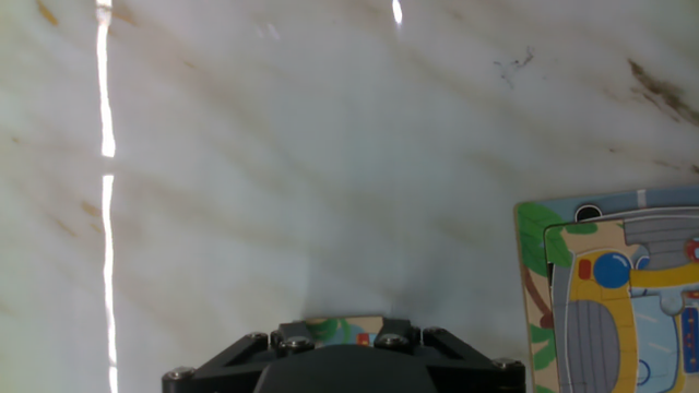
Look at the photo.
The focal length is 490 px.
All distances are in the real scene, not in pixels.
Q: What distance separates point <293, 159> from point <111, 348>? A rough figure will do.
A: 14 centimetres
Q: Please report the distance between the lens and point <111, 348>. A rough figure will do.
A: 27 centimetres
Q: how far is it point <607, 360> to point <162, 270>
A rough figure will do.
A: 24 centimetres
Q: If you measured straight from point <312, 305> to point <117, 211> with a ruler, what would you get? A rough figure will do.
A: 12 centimetres
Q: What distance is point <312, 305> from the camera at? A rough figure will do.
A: 26 centimetres
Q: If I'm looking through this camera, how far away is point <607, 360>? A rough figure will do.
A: 25 centimetres
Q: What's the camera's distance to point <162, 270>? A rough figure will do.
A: 26 centimetres
